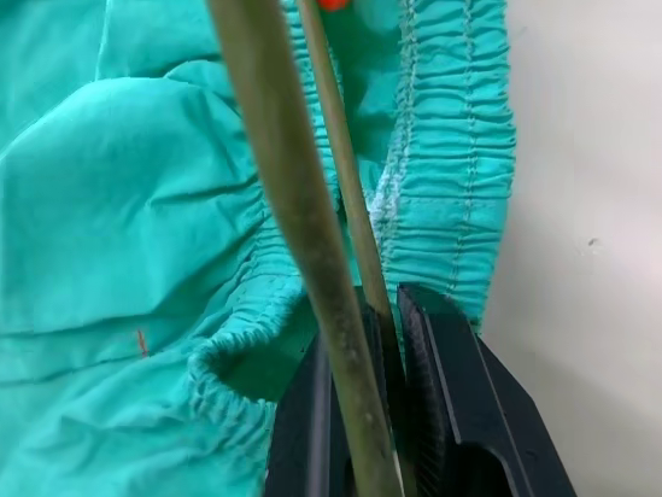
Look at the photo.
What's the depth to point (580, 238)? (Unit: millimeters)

116mm.

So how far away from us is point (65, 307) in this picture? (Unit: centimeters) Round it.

13cm from the camera.

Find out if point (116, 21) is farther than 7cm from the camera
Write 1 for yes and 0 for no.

1

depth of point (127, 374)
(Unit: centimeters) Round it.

It's roughly 12cm from the lens.

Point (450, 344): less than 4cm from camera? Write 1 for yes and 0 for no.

0

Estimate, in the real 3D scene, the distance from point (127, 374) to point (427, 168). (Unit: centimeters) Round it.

Best guess: 9cm.

